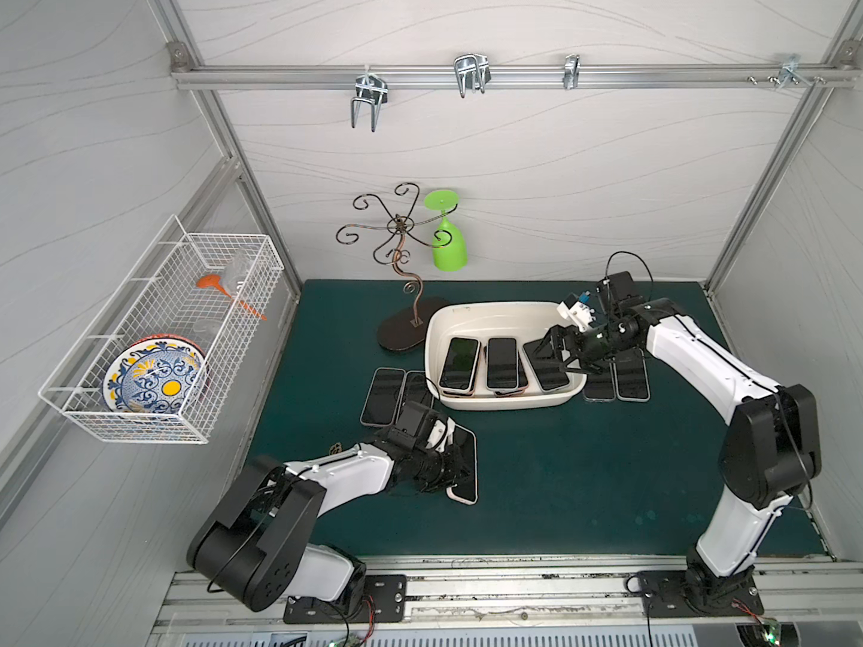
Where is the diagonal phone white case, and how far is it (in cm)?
(631, 384), 100.8 cm
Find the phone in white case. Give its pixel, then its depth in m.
(593, 390), 1.012 m
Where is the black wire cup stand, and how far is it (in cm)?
(404, 223), 91.7 cm
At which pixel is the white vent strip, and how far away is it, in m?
(671, 640), 0.716 m
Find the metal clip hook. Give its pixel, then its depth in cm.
(473, 70), 78.5 cm
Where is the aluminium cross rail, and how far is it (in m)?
(186, 76), 0.788 m
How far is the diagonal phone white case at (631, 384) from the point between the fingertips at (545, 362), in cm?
26.2
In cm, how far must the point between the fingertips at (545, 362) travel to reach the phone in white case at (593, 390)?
20.6
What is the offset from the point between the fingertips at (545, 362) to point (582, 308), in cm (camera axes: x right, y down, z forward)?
6.7, -10.7, -3.4
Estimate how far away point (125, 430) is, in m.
0.579
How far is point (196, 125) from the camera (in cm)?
85.9
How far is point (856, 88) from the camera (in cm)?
80.6
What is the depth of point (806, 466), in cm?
50.4
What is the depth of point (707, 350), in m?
0.580
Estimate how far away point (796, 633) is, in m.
0.721
